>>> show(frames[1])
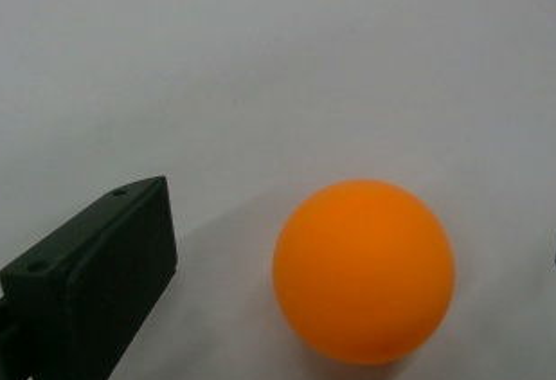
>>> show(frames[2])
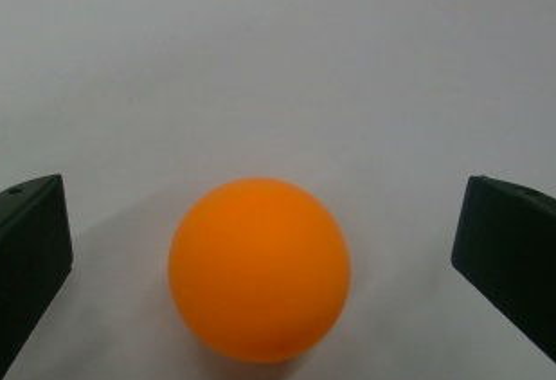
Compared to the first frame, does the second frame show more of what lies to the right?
yes
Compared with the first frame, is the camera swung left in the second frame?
no
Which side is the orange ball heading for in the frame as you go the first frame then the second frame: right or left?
left
